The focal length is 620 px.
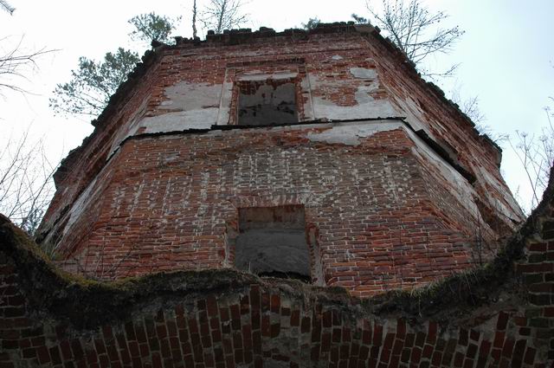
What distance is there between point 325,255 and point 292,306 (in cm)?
194

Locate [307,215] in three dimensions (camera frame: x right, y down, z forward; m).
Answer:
(0.39, 0.39, 7.76)

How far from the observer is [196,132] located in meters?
9.55

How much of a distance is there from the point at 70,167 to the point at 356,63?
7.04 meters

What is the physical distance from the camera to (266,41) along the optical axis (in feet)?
40.8

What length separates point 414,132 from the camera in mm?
9664

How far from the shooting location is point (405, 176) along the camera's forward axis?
8.23 m

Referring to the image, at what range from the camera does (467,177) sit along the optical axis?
10.1 metres

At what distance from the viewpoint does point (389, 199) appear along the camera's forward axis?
783 centimetres

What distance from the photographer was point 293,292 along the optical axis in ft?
17.3

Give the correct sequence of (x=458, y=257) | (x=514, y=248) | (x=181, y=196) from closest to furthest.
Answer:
(x=514, y=248), (x=458, y=257), (x=181, y=196)

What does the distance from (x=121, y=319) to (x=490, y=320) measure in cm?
303

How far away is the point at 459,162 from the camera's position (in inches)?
446

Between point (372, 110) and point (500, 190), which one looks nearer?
point (372, 110)

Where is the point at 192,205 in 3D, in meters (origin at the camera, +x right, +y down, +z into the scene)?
(-1.10, 0.28, 7.99)

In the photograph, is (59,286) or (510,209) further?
(510,209)

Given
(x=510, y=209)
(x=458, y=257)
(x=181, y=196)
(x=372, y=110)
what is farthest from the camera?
(x=510, y=209)

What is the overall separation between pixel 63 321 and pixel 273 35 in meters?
8.66

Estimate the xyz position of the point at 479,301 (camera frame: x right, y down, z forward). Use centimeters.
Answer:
(166, 97, 507)

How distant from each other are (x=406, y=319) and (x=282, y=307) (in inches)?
41.2

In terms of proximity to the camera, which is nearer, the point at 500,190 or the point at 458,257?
the point at 458,257

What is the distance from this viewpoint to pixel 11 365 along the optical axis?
199 inches

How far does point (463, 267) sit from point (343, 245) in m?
1.37
